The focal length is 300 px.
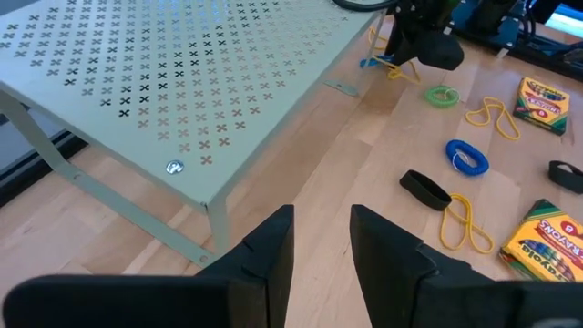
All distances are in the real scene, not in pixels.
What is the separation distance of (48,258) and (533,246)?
487 mm

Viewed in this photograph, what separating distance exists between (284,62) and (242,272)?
19.4cm

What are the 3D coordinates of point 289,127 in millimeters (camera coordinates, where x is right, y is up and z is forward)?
(-6, 53, 392)

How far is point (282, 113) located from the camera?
19.3cm

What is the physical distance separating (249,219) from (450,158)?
0.895 feet

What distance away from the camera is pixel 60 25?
223 mm

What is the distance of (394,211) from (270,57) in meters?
0.22

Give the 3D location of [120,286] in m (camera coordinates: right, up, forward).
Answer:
(-0.021, -0.014, 0.035)

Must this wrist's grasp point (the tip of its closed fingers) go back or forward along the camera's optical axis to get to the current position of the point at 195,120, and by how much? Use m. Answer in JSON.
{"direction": "forward", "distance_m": 0.073}

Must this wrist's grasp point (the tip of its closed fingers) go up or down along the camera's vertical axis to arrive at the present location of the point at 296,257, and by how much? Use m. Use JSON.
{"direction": "down", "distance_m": 0.071}

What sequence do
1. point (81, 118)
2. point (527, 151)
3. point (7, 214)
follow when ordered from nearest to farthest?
point (81, 118) < point (7, 214) < point (527, 151)

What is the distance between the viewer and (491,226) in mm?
337

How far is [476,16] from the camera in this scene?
0.54 meters

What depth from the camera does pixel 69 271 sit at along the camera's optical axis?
264mm

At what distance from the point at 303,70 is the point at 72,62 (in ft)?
0.53

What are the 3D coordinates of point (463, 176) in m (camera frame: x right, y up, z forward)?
(0.216, -0.012, 0.375)

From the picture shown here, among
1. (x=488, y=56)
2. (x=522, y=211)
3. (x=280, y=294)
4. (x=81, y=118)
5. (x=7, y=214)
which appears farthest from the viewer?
(x=488, y=56)

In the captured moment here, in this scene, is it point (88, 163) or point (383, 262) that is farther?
point (88, 163)

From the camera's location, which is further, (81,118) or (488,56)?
(488,56)

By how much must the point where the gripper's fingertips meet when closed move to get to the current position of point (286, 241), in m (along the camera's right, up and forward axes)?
(-0.012, -0.001, -0.032)

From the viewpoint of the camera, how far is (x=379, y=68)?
0.49 m

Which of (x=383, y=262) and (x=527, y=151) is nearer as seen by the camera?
(x=383, y=262)

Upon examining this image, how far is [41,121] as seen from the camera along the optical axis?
316mm

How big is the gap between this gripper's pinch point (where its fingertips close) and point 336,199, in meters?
0.23

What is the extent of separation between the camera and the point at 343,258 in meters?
0.30

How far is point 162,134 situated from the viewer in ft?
0.57

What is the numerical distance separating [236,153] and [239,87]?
0.06 meters
